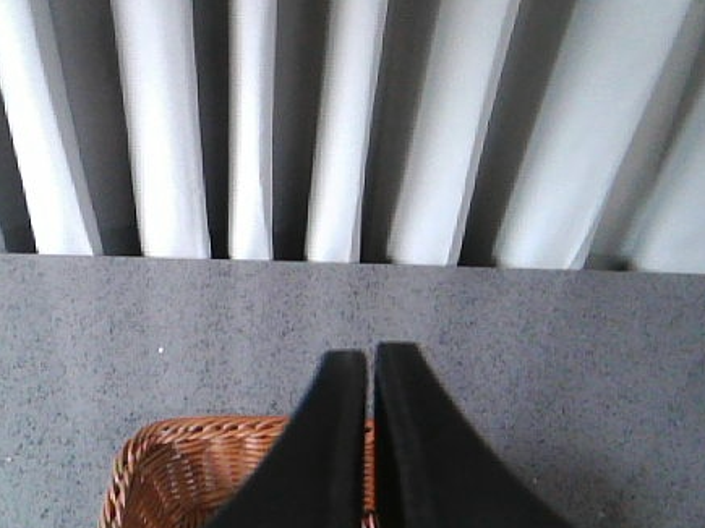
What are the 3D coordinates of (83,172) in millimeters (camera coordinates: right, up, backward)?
(-222, 76, -667)

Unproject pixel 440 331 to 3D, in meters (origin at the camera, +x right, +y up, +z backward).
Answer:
(0.076, -0.058, -0.697)

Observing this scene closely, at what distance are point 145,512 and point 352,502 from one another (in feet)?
1.55

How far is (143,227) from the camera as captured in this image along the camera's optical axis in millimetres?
723

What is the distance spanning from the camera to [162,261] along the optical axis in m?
0.73

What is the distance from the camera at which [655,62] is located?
572mm

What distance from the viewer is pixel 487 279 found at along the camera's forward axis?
0.74 meters

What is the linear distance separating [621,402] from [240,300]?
332mm

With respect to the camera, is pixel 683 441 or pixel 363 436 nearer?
pixel 363 436

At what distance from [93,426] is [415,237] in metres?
0.31

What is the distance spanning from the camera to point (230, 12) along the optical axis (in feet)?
1.85

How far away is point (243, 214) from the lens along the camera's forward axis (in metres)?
0.70

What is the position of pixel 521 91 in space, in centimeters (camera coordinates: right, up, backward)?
(13.8, 14.1, -63.5)

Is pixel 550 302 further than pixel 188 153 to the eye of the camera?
Yes

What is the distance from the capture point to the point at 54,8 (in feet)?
1.86

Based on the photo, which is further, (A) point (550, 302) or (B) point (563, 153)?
(A) point (550, 302)

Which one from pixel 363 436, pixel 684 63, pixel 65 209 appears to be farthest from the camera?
pixel 65 209

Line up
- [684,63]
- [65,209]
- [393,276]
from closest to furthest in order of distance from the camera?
[684,63] < [65,209] < [393,276]

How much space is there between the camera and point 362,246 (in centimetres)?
76.8

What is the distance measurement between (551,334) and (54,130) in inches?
17.62

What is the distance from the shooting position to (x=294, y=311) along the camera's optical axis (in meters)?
0.70

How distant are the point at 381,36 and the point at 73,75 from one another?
0.784 ft

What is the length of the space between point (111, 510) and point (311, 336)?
0.761 feet
